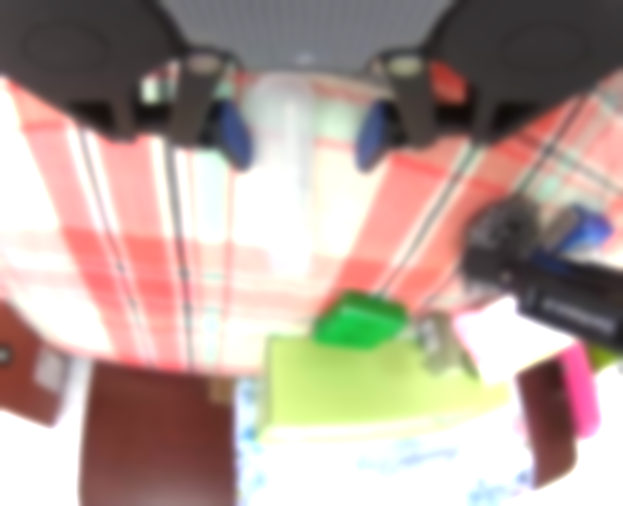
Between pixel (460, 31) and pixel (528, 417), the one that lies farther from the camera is pixel (528, 417).
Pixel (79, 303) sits 0.259m from the camera.
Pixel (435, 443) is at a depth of 0.422m.
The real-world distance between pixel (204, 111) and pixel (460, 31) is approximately 0.058m.
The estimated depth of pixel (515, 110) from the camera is 0.071m.
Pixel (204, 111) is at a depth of 0.074m.
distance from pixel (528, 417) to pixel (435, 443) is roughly 0.212m
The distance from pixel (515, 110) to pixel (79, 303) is 0.334m.
